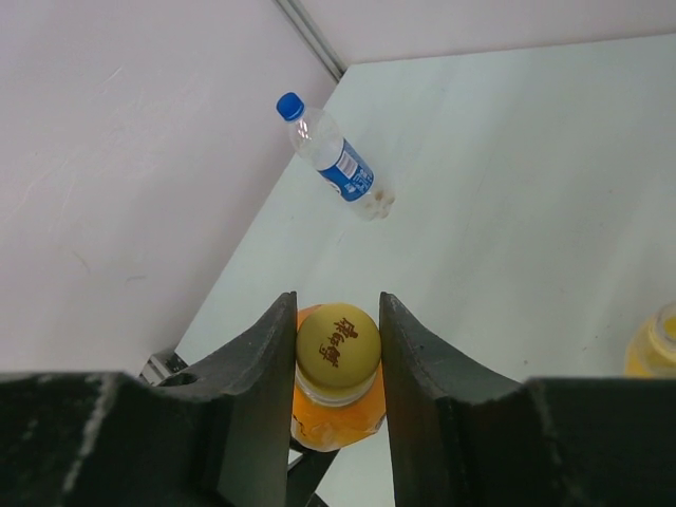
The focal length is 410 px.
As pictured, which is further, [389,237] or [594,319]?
[389,237]

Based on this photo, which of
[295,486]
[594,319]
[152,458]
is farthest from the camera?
[594,319]

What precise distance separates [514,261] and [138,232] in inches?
24.94

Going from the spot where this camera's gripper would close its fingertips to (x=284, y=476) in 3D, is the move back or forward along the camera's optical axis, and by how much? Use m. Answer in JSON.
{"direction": "back", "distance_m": 0.038}

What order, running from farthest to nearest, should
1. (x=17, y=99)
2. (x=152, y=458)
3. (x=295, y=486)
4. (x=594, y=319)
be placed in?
(x=17, y=99)
(x=594, y=319)
(x=295, y=486)
(x=152, y=458)

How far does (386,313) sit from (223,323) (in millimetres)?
665

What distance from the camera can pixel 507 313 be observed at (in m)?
0.468

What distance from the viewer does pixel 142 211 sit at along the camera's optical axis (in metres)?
0.742

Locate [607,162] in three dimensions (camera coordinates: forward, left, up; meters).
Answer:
(0.482, -0.313, 0.111)

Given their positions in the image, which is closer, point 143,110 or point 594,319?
point 594,319

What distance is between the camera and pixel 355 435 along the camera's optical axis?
0.168 metres

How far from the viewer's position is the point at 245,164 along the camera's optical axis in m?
0.860

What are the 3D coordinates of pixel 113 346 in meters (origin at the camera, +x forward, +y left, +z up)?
(0.771, 0.431, -0.172)

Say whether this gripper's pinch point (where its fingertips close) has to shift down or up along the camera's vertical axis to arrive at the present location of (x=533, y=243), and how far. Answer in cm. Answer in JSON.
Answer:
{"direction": "up", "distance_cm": 3.2}

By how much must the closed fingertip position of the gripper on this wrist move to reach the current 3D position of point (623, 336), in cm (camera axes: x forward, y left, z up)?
(24.5, -27.3, -6.1)

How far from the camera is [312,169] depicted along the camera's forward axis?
80.7 centimetres

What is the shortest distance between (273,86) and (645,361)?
807mm

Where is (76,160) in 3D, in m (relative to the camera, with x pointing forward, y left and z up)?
(0.652, 0.424, 0.153)

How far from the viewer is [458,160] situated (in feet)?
2.002

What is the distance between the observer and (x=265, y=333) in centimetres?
10.4

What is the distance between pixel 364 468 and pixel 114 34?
72.9cm

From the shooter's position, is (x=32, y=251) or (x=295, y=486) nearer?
(x=295, y=486)

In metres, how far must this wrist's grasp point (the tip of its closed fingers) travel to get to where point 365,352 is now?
0.022

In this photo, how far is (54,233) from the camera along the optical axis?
2.158ft

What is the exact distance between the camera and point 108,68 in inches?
25.54

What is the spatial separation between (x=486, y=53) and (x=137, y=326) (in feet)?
2.626

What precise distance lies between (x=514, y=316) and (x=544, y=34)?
16.99 inches
